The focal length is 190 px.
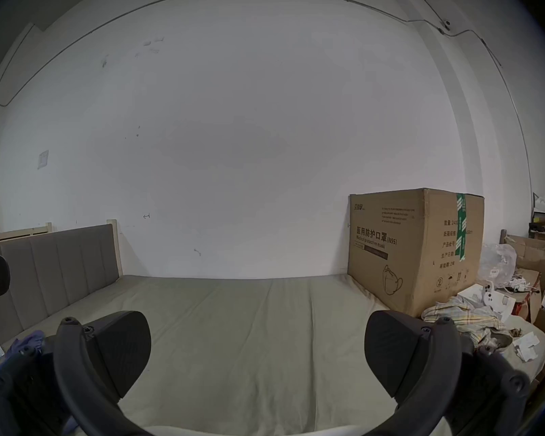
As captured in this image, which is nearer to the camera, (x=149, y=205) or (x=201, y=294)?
(x=201, y=294)

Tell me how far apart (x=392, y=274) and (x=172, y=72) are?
5.716ft

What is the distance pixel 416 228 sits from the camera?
57.8 centimetres

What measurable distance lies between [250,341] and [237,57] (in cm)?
155.9

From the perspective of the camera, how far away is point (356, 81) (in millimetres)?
1076

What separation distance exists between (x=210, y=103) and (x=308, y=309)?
4.050 feet

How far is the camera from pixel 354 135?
1103mm

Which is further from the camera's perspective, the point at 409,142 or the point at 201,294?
the point at 409,142

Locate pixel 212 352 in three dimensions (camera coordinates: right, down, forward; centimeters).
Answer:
(-16.8, 39.1, 45.4)

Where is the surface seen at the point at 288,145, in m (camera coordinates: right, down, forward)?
(0.098, -0.425, 1.075)

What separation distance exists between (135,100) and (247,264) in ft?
4.501

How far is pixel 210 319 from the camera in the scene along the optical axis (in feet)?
2.096

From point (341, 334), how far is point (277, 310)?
28.1 cm

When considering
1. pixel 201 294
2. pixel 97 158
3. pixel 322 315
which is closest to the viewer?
pixel 322 315

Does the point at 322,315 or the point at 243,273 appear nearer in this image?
the point at 322,315

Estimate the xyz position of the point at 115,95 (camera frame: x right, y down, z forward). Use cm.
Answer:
(-115.3, -94.7, 92.7)

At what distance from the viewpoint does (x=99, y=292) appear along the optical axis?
0.697m

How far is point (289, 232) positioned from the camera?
43.73 inches

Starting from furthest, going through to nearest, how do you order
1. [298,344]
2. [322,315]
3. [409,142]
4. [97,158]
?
[409,142]
[97,158]
[322,315]
[298,344]

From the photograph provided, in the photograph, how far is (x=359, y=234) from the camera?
1.022 meters

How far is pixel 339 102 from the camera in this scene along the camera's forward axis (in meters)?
1.079

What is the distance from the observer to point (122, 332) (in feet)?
0.183

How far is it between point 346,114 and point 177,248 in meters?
1.361
